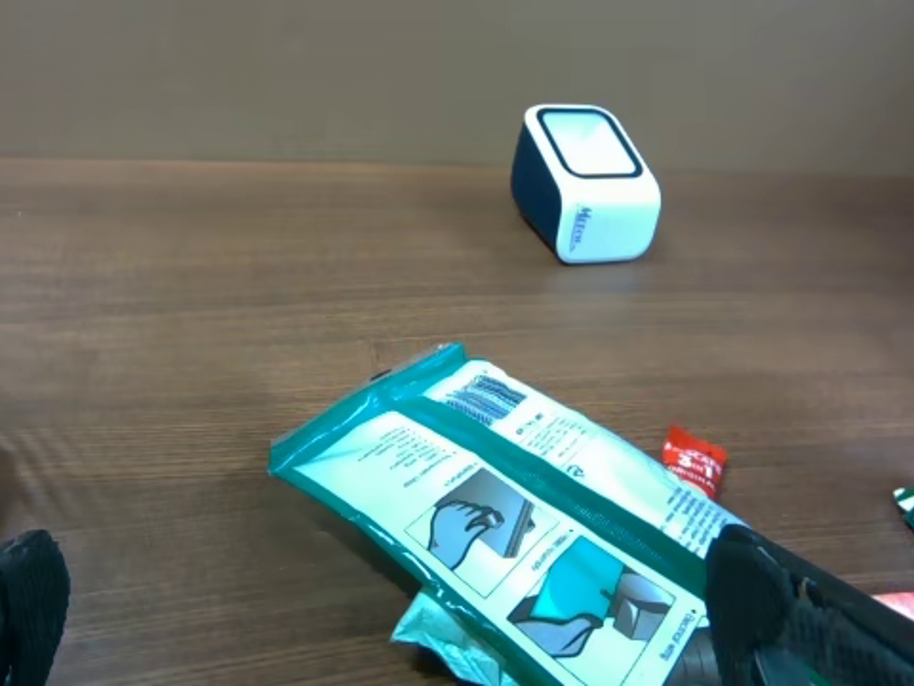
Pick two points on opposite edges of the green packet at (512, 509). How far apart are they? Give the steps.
Actual size ~ 17.1 cm
Endpoints: (366, 385), (681, 652)
Apparent size = sqrt((681 - 366)**2 + (652 - 385)**2) = 413 px
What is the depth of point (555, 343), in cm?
40.6
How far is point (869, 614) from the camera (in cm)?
6.9
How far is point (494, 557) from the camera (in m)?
0.22
